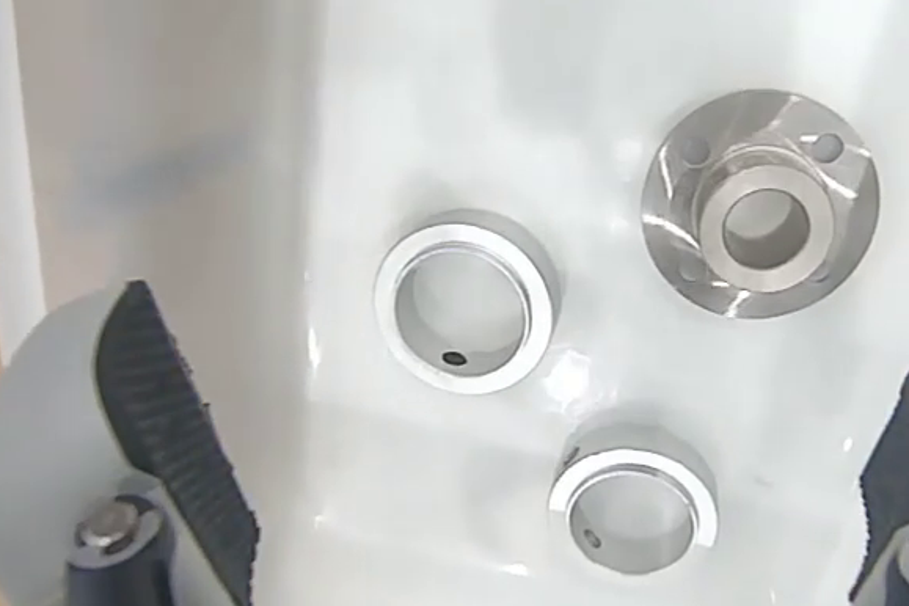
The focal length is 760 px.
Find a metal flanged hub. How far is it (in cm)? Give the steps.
Location: (763, 190)
Opposite edges: (642, 204), (878, 204)
Size in the image = 878 − 642 = 236 px
Real size ≈ 5.5 cm
Depth = focal length × real size / size in the image = 760 × 5.5 / 236 = 17.7 cm
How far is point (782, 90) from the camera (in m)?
0.177
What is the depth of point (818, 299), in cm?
18.6
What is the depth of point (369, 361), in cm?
22.4
